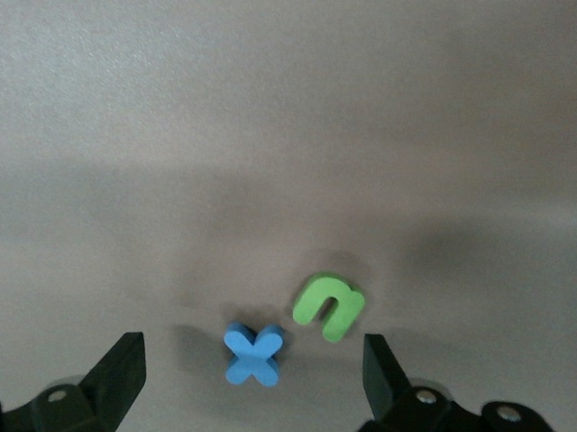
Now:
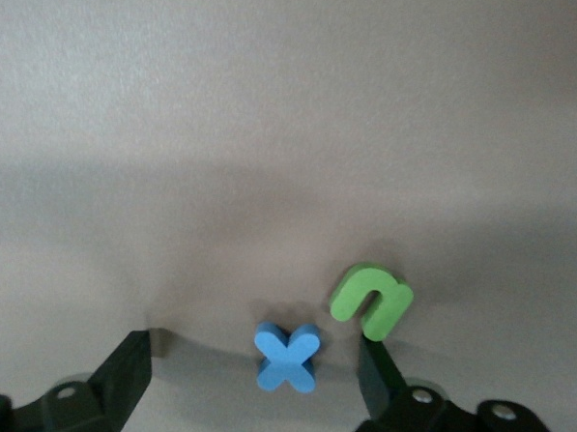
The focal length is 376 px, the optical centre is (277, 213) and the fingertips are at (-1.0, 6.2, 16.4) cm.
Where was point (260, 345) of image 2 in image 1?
[229, 343]
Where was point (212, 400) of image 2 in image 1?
[185, 393]
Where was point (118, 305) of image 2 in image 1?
[112, 304]
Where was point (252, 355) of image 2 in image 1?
[222, 351]
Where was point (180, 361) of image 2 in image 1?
[157, 357]
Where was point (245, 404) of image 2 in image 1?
[215, 396]
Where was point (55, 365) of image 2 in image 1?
[50, 362]
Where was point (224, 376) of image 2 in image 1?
[197, 371]
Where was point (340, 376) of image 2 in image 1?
[301, 372]
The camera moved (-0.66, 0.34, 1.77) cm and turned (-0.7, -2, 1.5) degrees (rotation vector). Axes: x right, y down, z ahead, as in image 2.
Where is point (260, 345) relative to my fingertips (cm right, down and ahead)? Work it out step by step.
Same point in image 1: (229, 343)
Lens distortion: small
With the camera's turn undone = (229, 343) rotated by (0.7, 2, -1.5) degrees = (246, 338)
Parallax in x = 246 - 260 = -14 px
Pixels from centre = 246 - 277 = -31 px
Depth = (focal length · move right - pixels from centre · move ahead) / parallax = (376 · (-0.66) - (-31) · 1.77) / (-14) = (-248.16 - (-54.87)) / (-14) = -193.29 / (-14) = 13.8 cm
Right of the camera = (x - centre x) · depth / focal length = (260 - 277) · 13.8 / 376 = -0.6 cm
Down from the camera = (y - centre y) · depth / focal length = (345 - 213) · 13.8 / 376 = 4.8 cm
Offset = (right, down, depth) - fingertips = (-0.6, 4.8, 13.8) - (-1.0, 6.2, 16.4) = (0.4, -1.4, -2.6) cm
Between the fingers? maybe
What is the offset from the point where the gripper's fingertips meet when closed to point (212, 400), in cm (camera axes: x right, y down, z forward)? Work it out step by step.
Same point in image 1: (185, 393)
Lens distortion: small
With the camera's turn undone = (185, 393) rotated by (0.7, 2, -1.5) degrees = (204, 388)
Parallax in y = 388 - 400 = -12 px
Pixels from centre = 388 - 213 = 175 px
Depth = (focal length · move down - pixels from centre · move ahead) / parallax = (376 · 0.34 - 175 · 1.77) / (-12) = (127.84 - 309.75) / (-12) = -181.91 / (-12) = 15.2 cm
Right of the camera = (x - centre x) · depth / focal length = (212 - 277) · 15.2 / 376 = -2.6 cm
Down from the camera = (y - centre y) · depth / focal length = (400 - 213) · 15.2 / 376 = 7.6 cm
Offset = (right, down, depth) - fingertips = (-2.6, 7.6, 15.2) - (-1.0, 6.2, 16.4) = (-1.6, 1.4, -1.2) cm
Between the fingers? maybe
